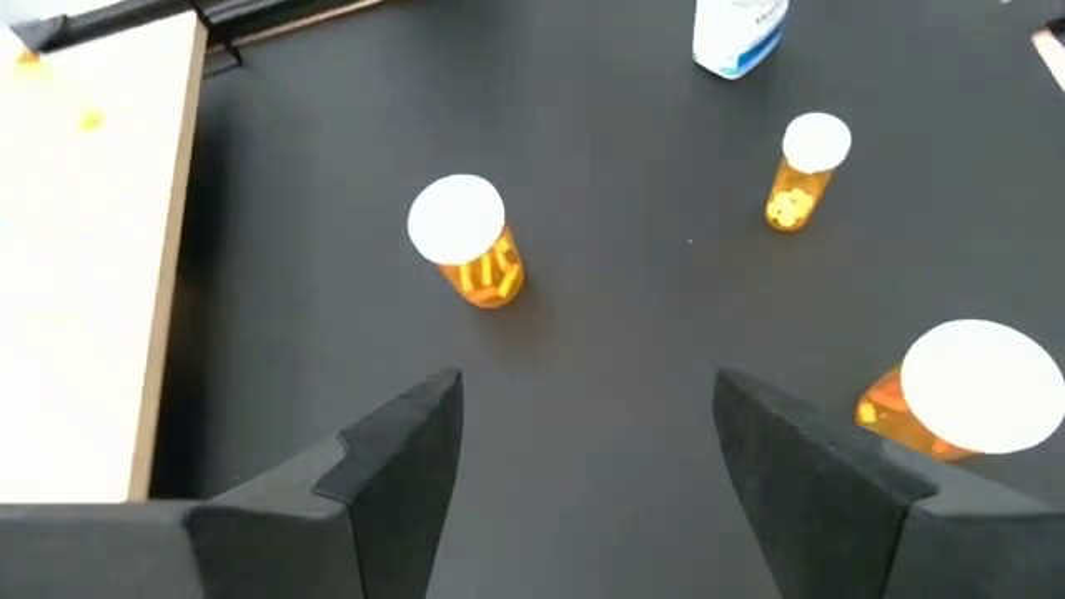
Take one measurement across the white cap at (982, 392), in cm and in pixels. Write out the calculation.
Actual size ≈ 4.5 cm
Edge pixels: (982, 321), (982, 451)
Apparent size = 451 − 321 = 130 px
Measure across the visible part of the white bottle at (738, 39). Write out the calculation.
Actual size ≈ 5.0 cm
Edge pixels: (694, 39), (777, 39)
Apparent size = 777 − 694 = 83 px
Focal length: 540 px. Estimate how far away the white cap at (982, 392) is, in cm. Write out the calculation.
Distance = focal length × actual size ÷ apparent size = 540 × 4.5 ÷ 130 = 18.7 cm
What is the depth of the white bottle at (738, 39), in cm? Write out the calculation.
Distance = focal length × actual size ÷ apparent size = 540 × 5.0 ÷ 83 = 32.5 cm
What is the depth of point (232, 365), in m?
0.318
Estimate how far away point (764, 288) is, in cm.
27.6
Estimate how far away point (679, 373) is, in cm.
26.7
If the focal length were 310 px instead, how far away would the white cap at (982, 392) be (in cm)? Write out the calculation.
Distance = focal length × actual size ÷ apparent size = 310 × 4.5 ÷ 130 = 10.7 cm
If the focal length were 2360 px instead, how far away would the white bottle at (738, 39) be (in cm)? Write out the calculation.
Distance = focal length × actual size ÷ apparent size = 2360 × 5.0 ÷ 83 = 142.2 cm
